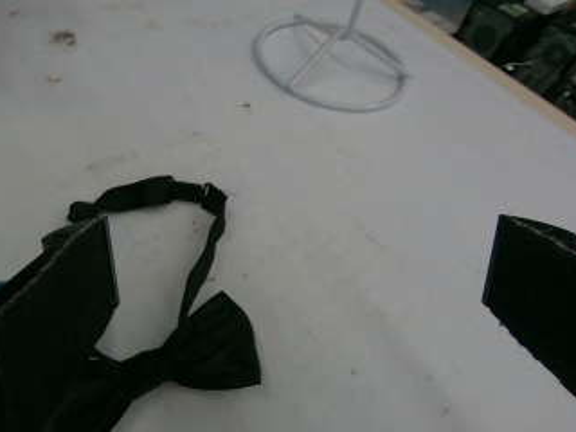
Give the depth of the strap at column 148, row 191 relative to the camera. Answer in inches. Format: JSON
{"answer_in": 8.3}
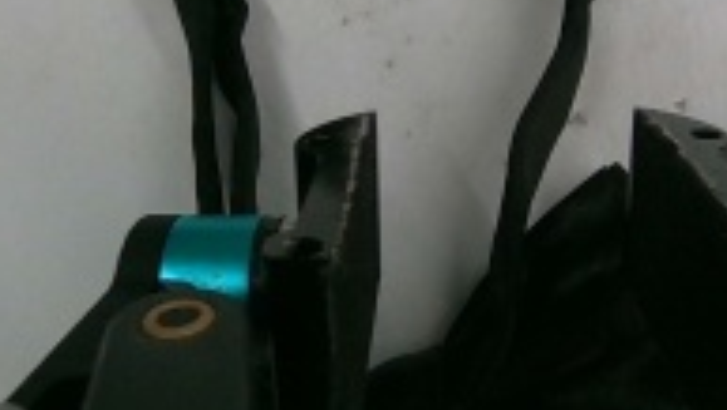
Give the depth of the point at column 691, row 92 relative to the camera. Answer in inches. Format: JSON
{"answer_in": 5.3}
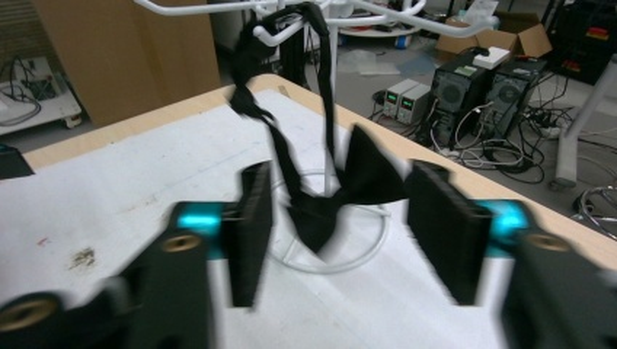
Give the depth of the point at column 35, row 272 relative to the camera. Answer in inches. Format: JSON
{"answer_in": 10.8}
